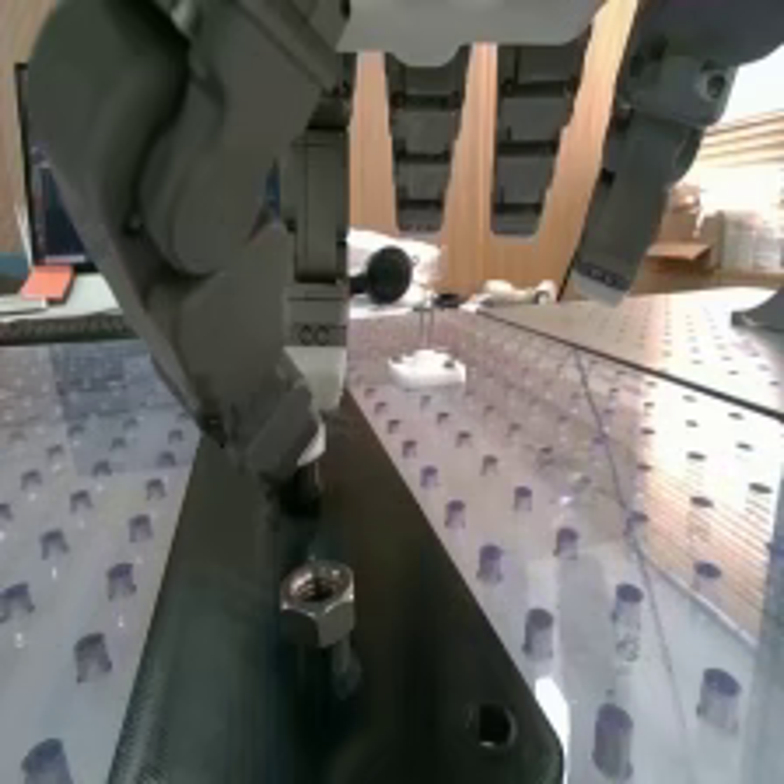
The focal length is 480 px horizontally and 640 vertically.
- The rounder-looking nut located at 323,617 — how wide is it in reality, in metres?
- about 0.012m
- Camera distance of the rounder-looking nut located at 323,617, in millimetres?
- about 80mm
